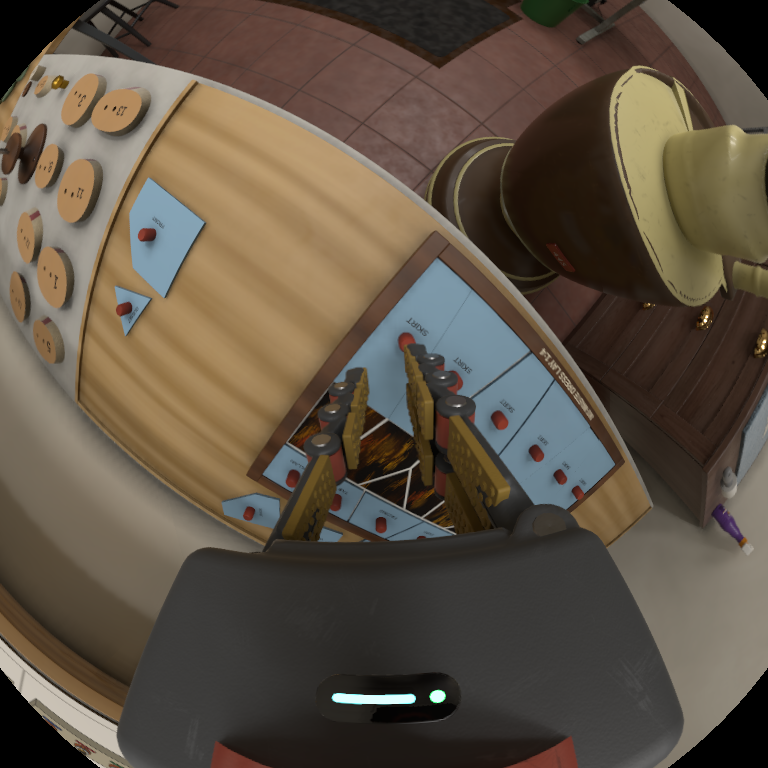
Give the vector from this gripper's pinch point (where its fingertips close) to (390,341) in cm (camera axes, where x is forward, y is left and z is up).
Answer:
(5.6, -0.3, 3.8)

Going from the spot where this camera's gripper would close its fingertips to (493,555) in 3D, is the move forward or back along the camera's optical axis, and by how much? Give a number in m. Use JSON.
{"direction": "back", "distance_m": 0.126}

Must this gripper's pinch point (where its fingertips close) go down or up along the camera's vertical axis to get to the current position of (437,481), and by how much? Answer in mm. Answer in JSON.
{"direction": "down", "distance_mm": 36}

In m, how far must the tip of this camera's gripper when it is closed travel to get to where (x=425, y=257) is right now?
0.105

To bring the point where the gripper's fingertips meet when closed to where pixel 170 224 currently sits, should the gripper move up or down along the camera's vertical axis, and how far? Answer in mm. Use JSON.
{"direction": "up", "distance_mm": 150}

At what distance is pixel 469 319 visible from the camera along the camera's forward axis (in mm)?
218

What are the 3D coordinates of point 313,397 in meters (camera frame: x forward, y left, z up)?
(0.242, 0.060, -0.012)

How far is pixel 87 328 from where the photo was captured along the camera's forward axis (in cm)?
21.8

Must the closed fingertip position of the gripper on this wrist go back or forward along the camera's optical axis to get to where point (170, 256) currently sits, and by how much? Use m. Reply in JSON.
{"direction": "forward", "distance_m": 0.027}

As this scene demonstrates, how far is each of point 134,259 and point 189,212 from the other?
0.083 meters

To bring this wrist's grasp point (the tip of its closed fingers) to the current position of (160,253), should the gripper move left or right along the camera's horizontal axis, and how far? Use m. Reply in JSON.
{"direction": "left", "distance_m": 0.212}

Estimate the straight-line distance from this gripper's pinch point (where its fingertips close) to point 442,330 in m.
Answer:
0.083

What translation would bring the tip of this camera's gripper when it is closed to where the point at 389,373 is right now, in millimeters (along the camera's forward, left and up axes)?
(67, -3, 13)

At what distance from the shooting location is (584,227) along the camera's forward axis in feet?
0.869

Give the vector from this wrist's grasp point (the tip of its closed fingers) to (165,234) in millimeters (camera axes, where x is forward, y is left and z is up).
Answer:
(18, 204, 143)

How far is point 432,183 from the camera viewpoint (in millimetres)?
703

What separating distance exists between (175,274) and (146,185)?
0.349 feet

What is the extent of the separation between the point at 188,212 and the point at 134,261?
0.273 ft

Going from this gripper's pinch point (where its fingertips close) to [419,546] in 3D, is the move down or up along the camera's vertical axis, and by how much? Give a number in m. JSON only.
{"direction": "down", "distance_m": 0.028}

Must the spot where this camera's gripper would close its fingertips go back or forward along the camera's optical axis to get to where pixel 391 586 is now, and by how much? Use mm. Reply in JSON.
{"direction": "back", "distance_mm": 130}
